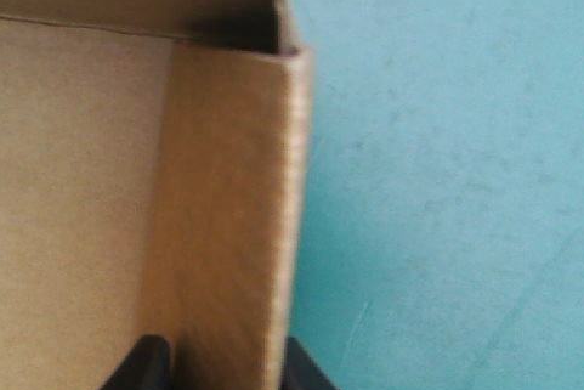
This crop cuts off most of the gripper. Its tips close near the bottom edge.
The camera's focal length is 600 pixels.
lateral gap from the jaws to the box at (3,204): left 6.9 centimetres
fingertip plane to the box: 8.1 centimetres
the box vertical alignment error from the gripper's centerline, hand camera: up 1.0 centimetres
